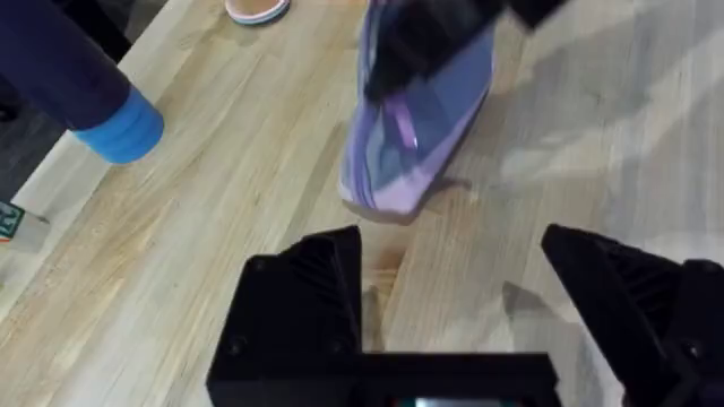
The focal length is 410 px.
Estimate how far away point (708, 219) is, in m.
0.314
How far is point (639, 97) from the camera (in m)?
0.370
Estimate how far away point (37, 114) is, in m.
1.743
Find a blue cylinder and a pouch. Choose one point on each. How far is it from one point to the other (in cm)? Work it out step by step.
Blue cylinder: at (119, 124), depth ≈ 39.0 cm
Pouch: at (413, 135), depth ≈ 28.9 cm
Offset across the image ≈ 26.7 cm
Depth offset = 39.0 − 28.9 = 10.1 cm
Distance = √(offset across the image² + depth offset²) = √(26.7² + 10.1²) = 28.5 cm
